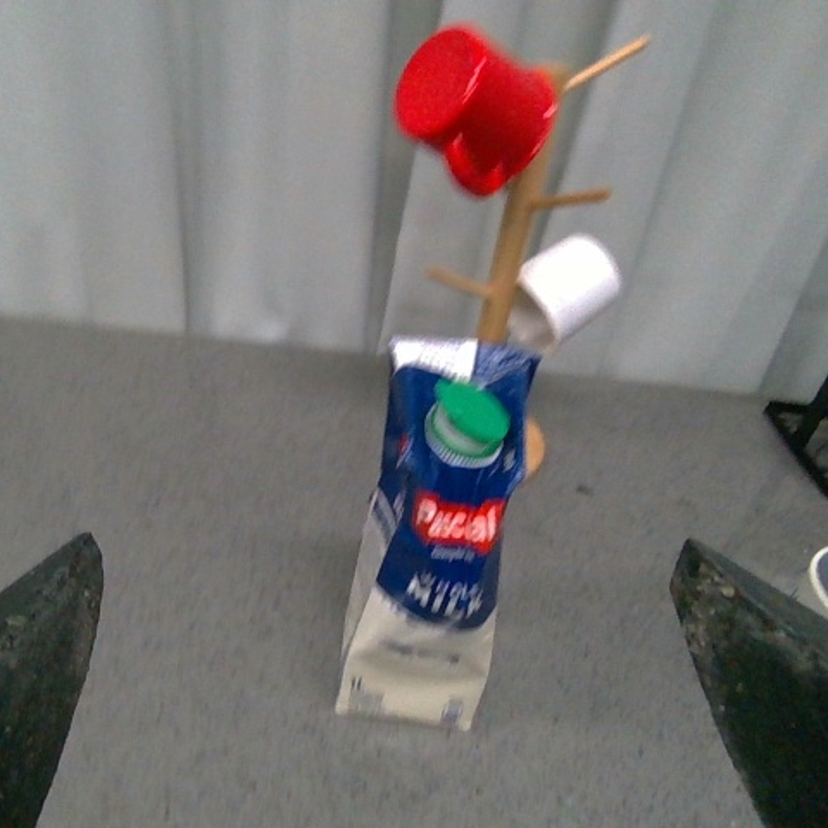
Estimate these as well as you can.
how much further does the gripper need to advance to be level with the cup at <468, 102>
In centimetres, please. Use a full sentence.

The fingertips would draw level with the cup at <468, 102> after a forward move of 33.2 centimetres.

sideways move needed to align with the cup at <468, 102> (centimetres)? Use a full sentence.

Compared with the fingertips, the cup at <468, 102> sits off to the side by 7.2 centimetres right.

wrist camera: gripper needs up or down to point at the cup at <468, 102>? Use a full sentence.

Seen from the hand camera, aiming at the cup at <468, 102> calls for a shift up.

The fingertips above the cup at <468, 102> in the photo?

No.

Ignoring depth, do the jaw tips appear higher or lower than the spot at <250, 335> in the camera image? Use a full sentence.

In the camera image, the jaw tips appear lower than the spot at <250, 335>.

